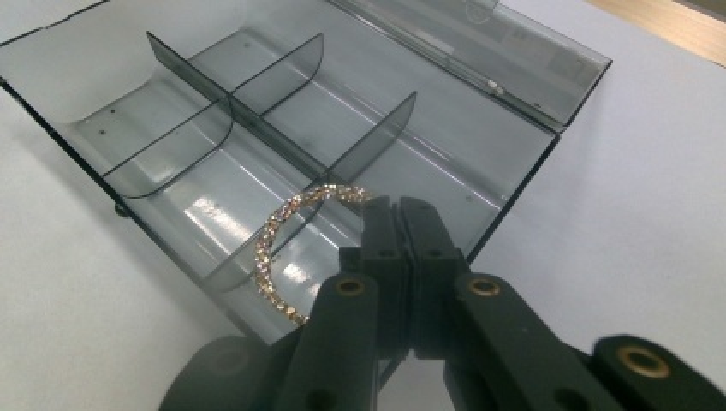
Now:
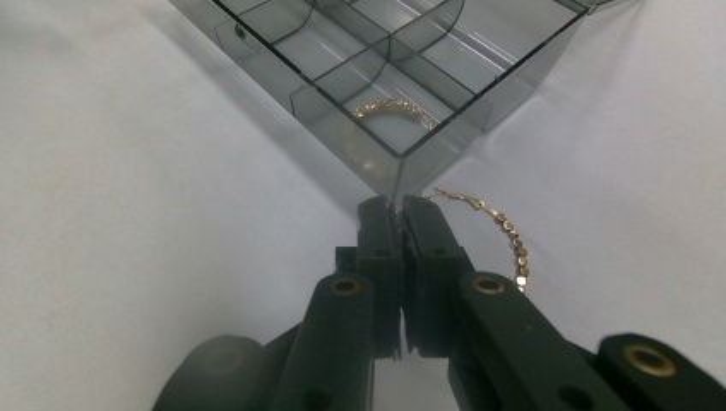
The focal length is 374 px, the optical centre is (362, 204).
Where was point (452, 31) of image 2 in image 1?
[401, 136]
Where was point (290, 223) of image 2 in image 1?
out of view
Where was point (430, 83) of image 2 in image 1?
hidden
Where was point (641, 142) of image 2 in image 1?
[626, 264]
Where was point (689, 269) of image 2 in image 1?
out of view
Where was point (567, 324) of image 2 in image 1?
out of view
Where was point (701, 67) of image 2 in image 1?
[671, 155]
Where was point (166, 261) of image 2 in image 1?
out of view
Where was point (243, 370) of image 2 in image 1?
on the gripper
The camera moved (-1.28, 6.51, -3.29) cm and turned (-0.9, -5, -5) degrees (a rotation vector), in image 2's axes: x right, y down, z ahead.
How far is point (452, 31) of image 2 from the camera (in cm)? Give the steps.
Match in image 1: (401, 136)
Lens distortion: small
Corrected for the turn = (401, 136) rotated by (0.9, 5, 5) degrees = (441, 134)
Shift in y = 134 - 31 = 103 px
Pixels from centre = 134 - 204 = -70 px
Depth = (focal length · move down - pixels from centre · move ahead) / shift = (374 · 6.51 - (-70) · (-3.29)) / 103 = (2434.74 - 230.3) / 103 = 2204.44 / 103 = 21.4 cm
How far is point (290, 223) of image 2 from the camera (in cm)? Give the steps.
Match in image 1: out of view, so can't triangulate
Depth by eye ≈ 15.6 cm
